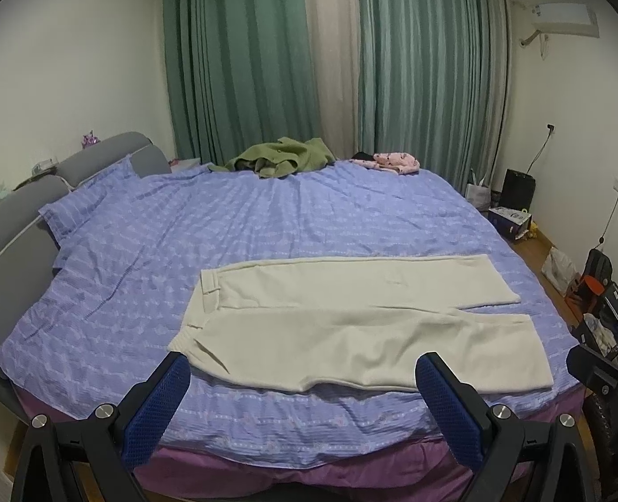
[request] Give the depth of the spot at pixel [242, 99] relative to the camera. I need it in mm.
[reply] The spot at pixel [242, 99] sits about 2187mm away.
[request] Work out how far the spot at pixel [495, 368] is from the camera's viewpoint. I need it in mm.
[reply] About 466mm.
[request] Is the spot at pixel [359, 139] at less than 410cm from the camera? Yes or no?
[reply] Yes.
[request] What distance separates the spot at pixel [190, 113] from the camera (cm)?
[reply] Maybe 219.5cm.
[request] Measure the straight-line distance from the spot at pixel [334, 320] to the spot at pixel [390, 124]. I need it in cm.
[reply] ~223.5cm
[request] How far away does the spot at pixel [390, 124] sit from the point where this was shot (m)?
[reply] That's 2.252m.
